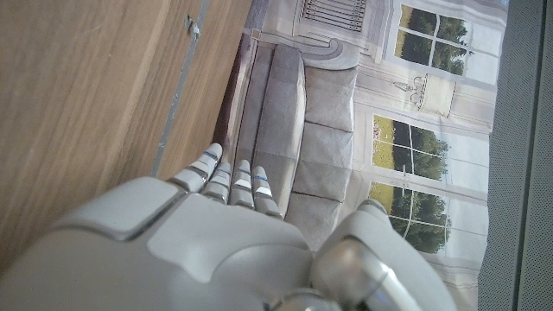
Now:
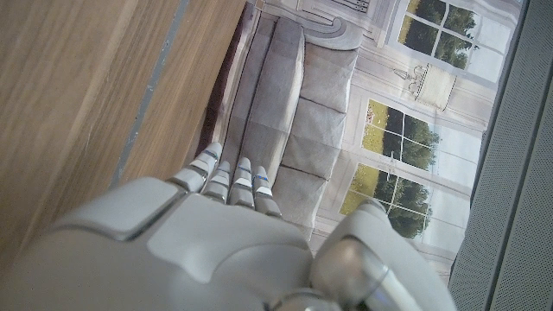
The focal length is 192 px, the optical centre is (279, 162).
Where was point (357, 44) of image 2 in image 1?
[355, 62]
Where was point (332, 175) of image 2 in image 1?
[346, 197]
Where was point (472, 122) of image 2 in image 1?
[477, 125]
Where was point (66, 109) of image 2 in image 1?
[80, 197]
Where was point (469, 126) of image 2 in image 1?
[475, 130]
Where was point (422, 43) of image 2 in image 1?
[418, 54]
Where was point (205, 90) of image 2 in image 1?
[209, 126]
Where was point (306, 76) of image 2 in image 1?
[309, 99]
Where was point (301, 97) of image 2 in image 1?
[307, 121]
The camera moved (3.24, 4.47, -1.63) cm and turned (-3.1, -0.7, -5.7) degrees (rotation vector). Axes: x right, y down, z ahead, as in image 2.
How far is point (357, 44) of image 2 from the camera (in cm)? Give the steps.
Match in image 1: (355, 62)
Lens distortion: small, but non-square pixels can throw off triangulation
Estimated depth ~ 59.3 cm
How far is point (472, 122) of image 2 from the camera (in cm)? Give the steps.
Match in image 1: (477, 125)
Lens distortion: small
With the camera's turn undone = (477, 125) rotated by (3.1, 0.7, 5.7) degrees = (487, 134)
Disparity in x = 487 - 472 = 15 px
Pixels from centre = 487 - 279 = 208 px
Depth = (focal length * move right - pixels from centre * move ahead) / disparity = (192 * 3.24 - 208 * (-1.63)) / 15 = (622.08 - (-339.04)) / 15 = 961.12 / 15 = 64.1 cm
